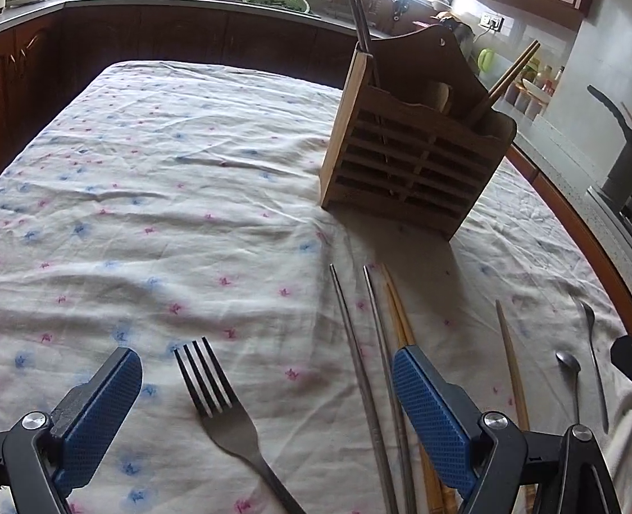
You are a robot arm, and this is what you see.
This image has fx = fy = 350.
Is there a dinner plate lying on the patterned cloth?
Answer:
No, there isn't.
how far away is the floral tablecloth seen at <146, 199> from the camera in this shot
Report lengths in centimeters.
Answer:
24.6 cm, roughly.
Guess how far the metal fork seen at <257, 454> is from the lens. Report lengths in centimeters.
Answer:
I'd say 15.0 cm.
Need to know how much deeper the spot at pixel <279, 71> is than the wooden utensil holder seen at <415, 155>. Report lengths in centimeters.
Answer:
It's 99.9 cm deeper.
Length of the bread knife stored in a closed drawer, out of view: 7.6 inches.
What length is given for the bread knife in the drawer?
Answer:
7.6 inches
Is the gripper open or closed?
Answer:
The gripper is open.
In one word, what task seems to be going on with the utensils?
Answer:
Sorting
